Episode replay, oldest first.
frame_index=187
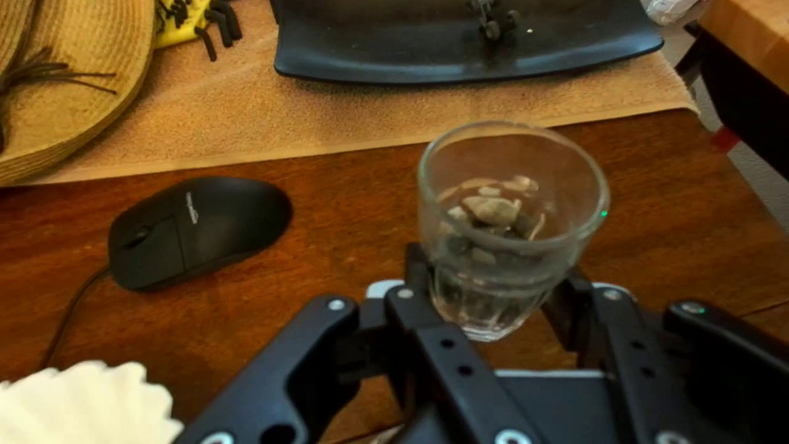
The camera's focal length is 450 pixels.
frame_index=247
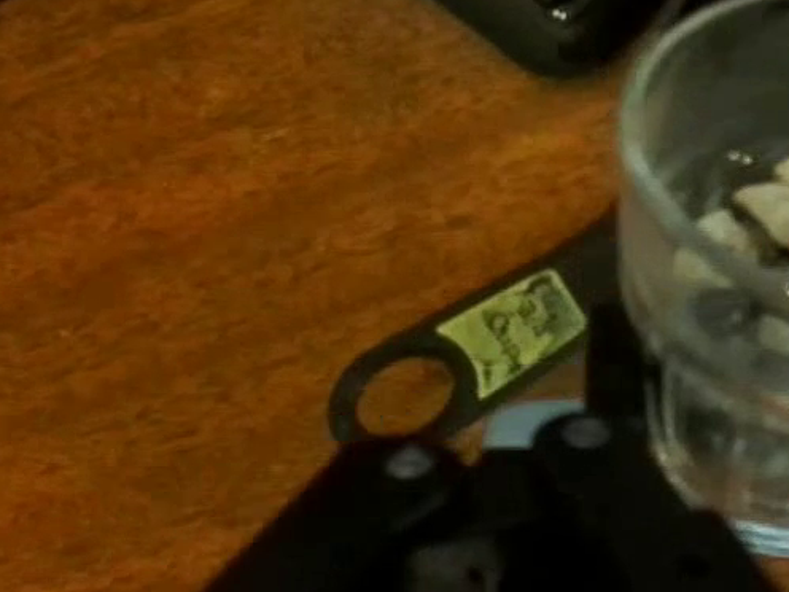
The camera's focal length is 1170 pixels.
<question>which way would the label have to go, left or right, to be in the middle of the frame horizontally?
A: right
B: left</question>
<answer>B</answer>
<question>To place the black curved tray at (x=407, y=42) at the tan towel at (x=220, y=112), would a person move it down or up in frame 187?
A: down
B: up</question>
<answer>A</answer>
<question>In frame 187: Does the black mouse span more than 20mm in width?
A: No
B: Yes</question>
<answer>B</answer>
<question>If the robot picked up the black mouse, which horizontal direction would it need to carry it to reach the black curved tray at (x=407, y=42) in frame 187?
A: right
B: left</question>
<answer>A</answer>
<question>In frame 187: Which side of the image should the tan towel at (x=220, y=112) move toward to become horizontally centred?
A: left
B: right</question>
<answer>B</answer>
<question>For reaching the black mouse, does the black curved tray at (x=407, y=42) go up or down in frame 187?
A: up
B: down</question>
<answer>B</answer>
